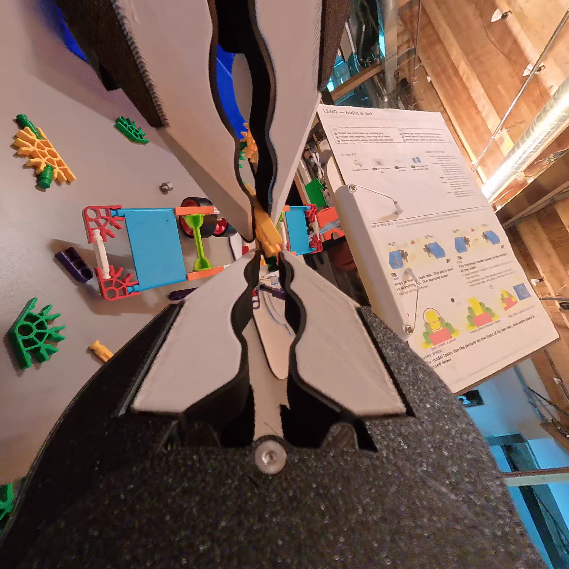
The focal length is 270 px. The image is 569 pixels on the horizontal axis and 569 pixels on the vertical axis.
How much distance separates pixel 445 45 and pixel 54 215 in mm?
6515

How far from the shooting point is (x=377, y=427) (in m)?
0.062

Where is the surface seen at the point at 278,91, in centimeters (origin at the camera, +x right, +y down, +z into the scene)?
(-0.2, -6.9, 9.7)

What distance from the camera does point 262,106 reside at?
103 mm

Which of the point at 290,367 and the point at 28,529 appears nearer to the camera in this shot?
the point at 28,529

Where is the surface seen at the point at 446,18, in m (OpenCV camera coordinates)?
(2.483, -4.095, 4.284)

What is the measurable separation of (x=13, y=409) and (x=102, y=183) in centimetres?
17.4

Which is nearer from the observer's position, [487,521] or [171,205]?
[487,521]

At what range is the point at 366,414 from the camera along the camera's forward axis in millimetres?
64

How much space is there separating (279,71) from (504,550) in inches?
5.14

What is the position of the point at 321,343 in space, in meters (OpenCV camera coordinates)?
(0.011, 0.017, 0.081)

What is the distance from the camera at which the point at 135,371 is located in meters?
0.070

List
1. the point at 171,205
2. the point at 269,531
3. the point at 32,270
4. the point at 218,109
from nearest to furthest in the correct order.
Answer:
1. the point at 269,531
2. the point at 218,109
3. the point at 32,270
4. the point at 171,205

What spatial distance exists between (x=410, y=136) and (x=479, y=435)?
0.522m

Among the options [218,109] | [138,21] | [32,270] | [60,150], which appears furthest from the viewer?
[60,150]

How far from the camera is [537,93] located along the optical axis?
3487mm

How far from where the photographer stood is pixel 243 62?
11.5cm

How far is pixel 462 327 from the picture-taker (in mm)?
381

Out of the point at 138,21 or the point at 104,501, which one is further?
the point at 138,21

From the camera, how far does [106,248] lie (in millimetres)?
205

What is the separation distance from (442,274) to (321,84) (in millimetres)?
369

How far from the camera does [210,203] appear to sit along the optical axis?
0.942ft

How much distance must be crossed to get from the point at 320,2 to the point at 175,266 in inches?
7.01
